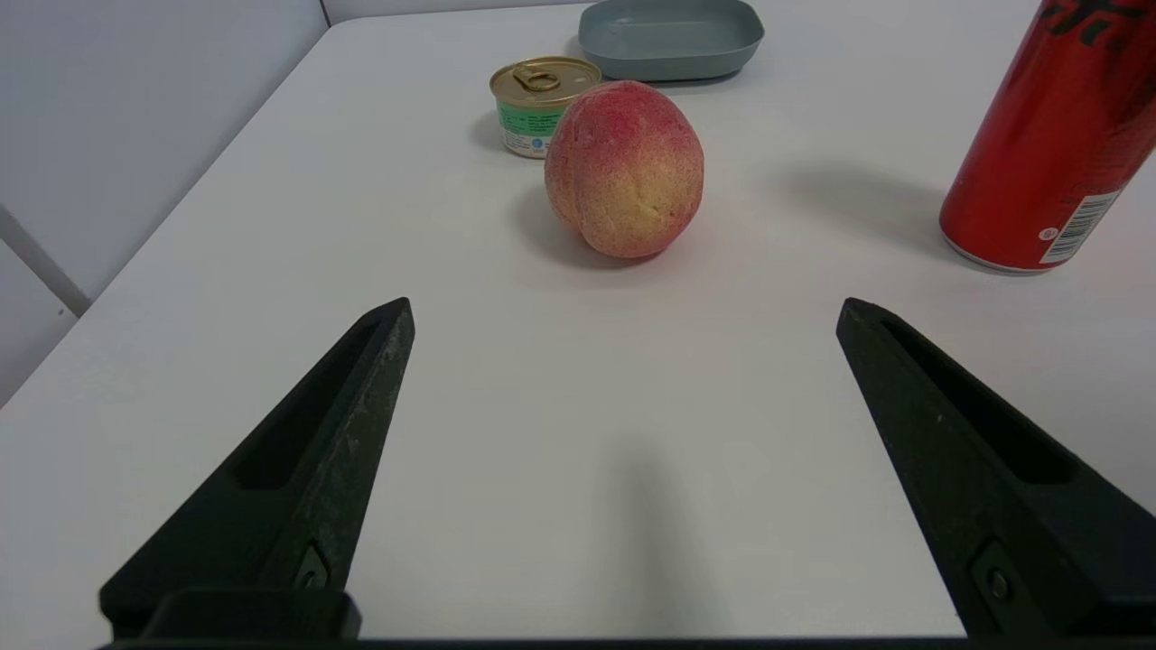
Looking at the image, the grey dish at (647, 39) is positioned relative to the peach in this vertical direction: up.
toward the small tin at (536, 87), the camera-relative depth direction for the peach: farther
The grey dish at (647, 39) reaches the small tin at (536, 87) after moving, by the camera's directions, 3.2 inches to the left, 3.4 inches down and 4.6 inches back.
